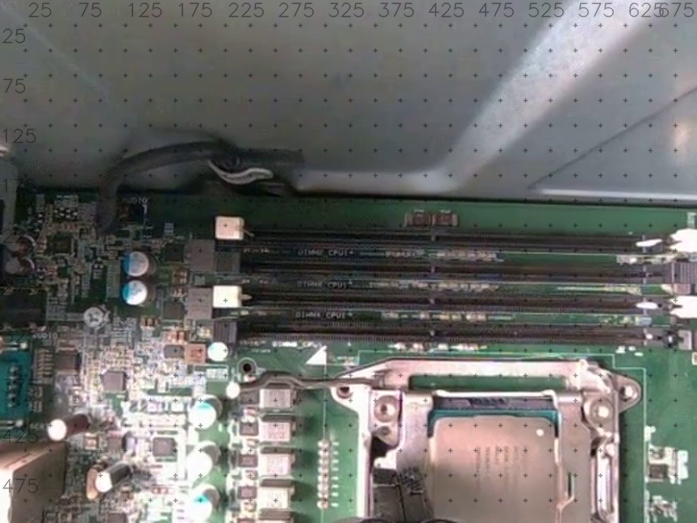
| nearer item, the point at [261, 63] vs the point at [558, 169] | The point at [261, 63]. |
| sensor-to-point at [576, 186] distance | 162 mm. |
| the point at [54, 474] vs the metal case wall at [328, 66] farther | The point at [54, 474]. |
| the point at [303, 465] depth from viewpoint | 169 mm. |
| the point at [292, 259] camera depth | 171 mm. |
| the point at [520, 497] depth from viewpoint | 162 mm. |
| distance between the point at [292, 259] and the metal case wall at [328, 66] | 86 mm. |
